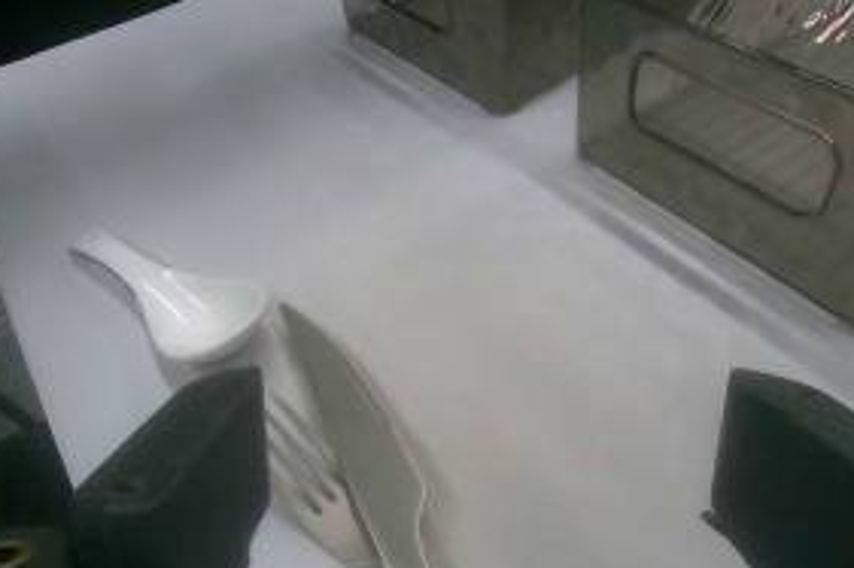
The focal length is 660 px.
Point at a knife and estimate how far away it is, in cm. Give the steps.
Location: (381, 472)
Endpoints: (367, 522), (423, 499)
Size in pixels = √((423 − 367)² + (522 − 499)²) = 61 px
Actual size ≈ 1.8 cm
Distance from the camera = focal length × actual size ÷ size in pixels = 660 × 1.8 ÷ 61 = 19.5 cm
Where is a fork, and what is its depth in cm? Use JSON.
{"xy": [308, 481], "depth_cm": 21.4}
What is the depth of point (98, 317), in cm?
27.4
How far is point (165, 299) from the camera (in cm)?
25.9
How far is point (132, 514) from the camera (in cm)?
6.3
